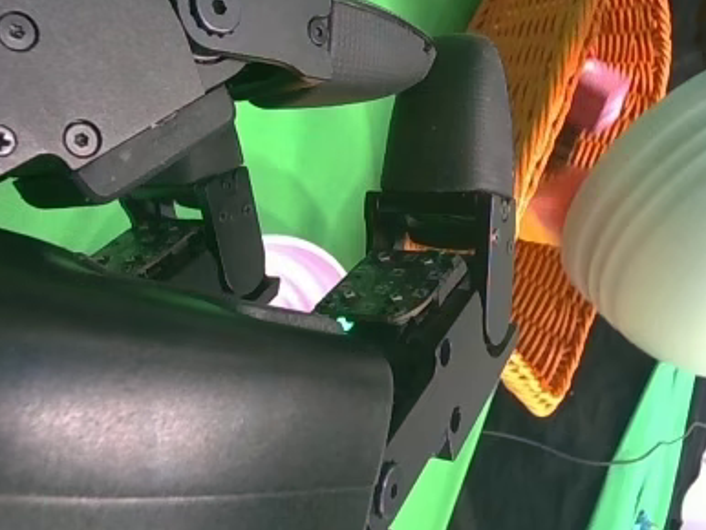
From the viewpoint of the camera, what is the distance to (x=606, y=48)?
1.613ft

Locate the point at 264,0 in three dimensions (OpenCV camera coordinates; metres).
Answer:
(-0.014, -0.043, 0.113)

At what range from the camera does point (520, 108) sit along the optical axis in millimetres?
327

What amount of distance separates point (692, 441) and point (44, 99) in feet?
4.026

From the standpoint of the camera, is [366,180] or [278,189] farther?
[366,180]

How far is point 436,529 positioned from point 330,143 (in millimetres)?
330

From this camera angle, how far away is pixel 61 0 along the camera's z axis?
9.1 cm

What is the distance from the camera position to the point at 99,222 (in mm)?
245

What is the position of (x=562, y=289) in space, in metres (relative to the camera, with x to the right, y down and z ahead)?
(0.140, 0.016, 0.470)

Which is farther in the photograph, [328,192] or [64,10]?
[328,192]

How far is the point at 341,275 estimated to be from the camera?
32.2 centimetres

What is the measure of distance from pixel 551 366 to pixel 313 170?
0.744ft

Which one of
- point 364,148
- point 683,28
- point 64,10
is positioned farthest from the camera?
point 683,28

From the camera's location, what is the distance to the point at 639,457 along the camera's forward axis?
0.850 meters

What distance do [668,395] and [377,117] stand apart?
700mm

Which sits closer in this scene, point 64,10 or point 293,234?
point 64,10

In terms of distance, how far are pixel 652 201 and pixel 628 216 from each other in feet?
0.048

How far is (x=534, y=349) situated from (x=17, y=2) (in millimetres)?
411

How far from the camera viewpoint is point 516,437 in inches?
35.03

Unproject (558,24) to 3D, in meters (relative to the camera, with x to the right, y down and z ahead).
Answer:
(0.103, -0.120, 0.339)

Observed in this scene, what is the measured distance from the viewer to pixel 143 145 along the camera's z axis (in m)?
0.103

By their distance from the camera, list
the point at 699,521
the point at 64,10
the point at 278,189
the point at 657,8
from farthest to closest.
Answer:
the point at 699,521 → the point at 657,8 → the point at 278,189 → the point at 64,10

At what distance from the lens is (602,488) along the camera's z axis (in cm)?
83.2
